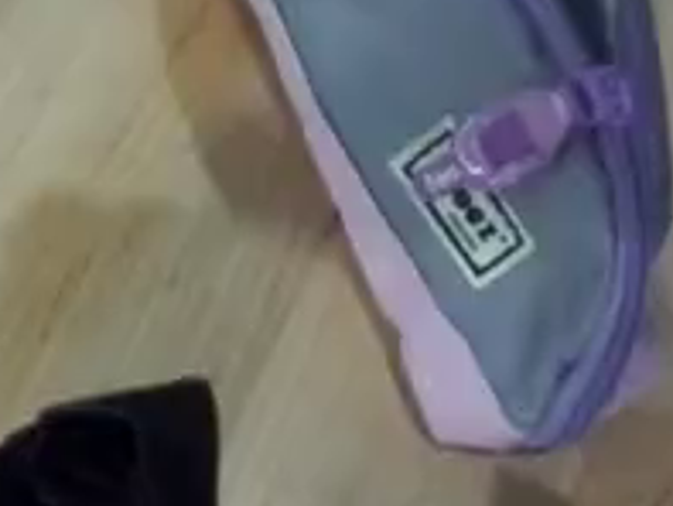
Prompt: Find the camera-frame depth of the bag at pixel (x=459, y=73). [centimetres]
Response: approx. 29.8 centimetres

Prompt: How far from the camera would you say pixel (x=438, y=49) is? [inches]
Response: approx. 11.8 inches

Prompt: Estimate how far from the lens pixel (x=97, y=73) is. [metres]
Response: approx. 0.369 metres

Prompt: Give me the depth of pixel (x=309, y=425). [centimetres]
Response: approx. 34.0 centimetres

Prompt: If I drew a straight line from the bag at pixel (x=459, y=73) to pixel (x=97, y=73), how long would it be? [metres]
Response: approx. 0.123 metres

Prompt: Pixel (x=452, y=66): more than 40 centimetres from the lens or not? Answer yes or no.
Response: no

